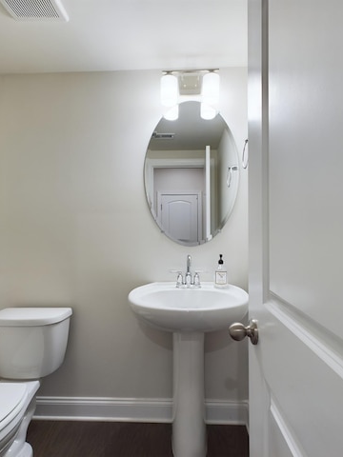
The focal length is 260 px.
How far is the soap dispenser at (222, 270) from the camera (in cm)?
151.2
